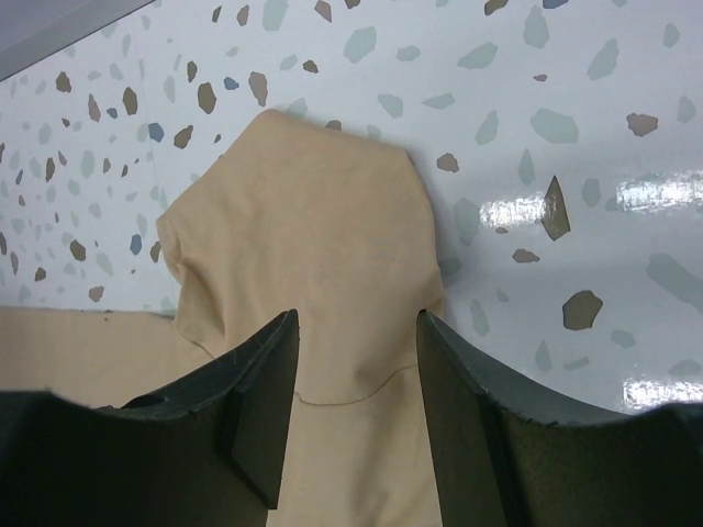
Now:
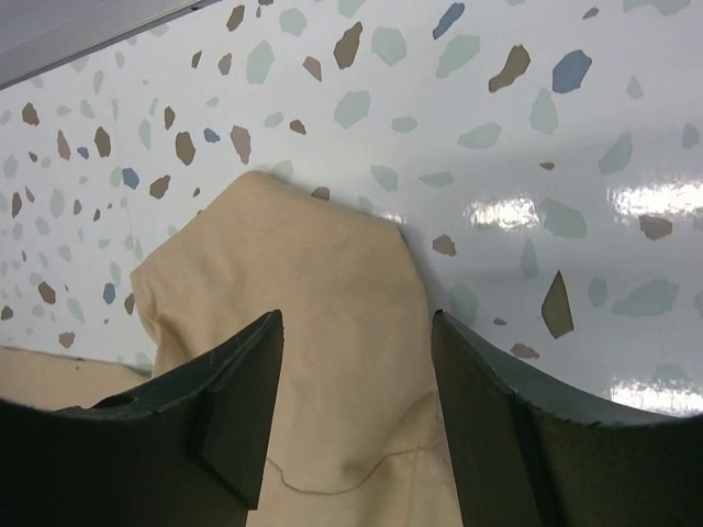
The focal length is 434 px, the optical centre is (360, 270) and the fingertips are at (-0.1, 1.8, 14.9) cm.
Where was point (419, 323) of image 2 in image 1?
[425, 239]
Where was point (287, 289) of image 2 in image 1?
[302, 218]
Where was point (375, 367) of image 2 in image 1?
[385, 283]
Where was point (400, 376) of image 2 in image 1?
[409, 288]
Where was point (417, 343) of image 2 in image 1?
[425, 254]
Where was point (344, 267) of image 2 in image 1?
[356, 191]
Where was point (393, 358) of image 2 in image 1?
[403, 272]
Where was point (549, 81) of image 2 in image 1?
out of view
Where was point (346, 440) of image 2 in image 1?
[359, 353]
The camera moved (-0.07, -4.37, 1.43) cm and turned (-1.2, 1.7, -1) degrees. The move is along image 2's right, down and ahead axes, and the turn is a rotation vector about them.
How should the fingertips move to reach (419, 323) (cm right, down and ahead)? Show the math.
Match in image 1: (425, 239)
Lens distortion: small
Without the rotation = (425, 239) rotated by (1.2, -1.7, 1) degrees = (413, 231)
Disparity in y = 231 - 323 = -92 px
Pixels from centre = 231 - 270 = -39 px
Depth = (focal length × move down - pixels from centre × move ahead) / disparity = (434 × (-4.37) - (-39) × 1.43) / (-92) = (-1896.58 - (-55.77)) / (-92) = -1840.81 / (-92) = 20.0 cm
Right of the camera = (x - centre x) × depth / focal length = (419 - 360) × 20.0 / 434 = 2.7 cm
Down from the camera = (y - centre y) × depth / focal length = (323 - 270) × 20.0 / 434 = 2.4 cm
Offset = (right, down, depth) - fingertips = (2.7, 2.4, 20.0) - (-0.1, 1.8, 14.9) = (2.8, 0.6, 5.1) cm
Would closing now pinch that exact spot? no
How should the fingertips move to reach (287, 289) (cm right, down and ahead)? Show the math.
Match in image 1: (302, 218)
Lens distortion: small
Without the rotation = (302, 218) rotated by (1.2, -1.7, 1) degrees = (290, 207)
Disparity in y = 207 - 289 = -82 px
Pixels from centre = 207 - 270 = -63 px
Depth = (focal length × move down - pixels from centre × move ahead) / disparity = (434 × (-4.37) - (-63) × 1.43) / (-82) = (-1896.58 - (-90.09)) / (-82) = -1806.49 / (-82) = 22.0 cm
Right of the camera = (x - centre x) × depth / focal length = (287 - 360) × 22.0 / 434 = -3.7 cm
Down from the camera = (y - centre y) × depth / focal length = (289 - 270) × 22.0 / 434 = 1.0 cm
Offset = (right, down, depth) - fingertips = (-3.7, 1.0, 22.0) - (-0.1, 1.8, 14.9) = (-3.6, -0.8, 7.1) cm
Would closing now pinch that exact spot? no
